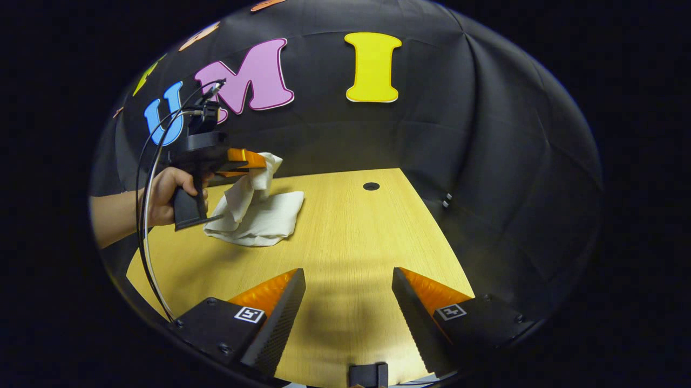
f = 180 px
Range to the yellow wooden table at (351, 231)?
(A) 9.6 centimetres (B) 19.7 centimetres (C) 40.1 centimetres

C

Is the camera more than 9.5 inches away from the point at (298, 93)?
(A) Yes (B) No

A

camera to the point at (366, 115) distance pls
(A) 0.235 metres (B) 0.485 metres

B

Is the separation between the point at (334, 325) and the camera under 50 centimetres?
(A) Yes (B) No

A

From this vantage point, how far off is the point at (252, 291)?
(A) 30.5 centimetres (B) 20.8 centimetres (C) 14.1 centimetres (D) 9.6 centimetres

D

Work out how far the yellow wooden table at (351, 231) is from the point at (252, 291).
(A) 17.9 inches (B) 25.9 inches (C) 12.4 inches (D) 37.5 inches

C

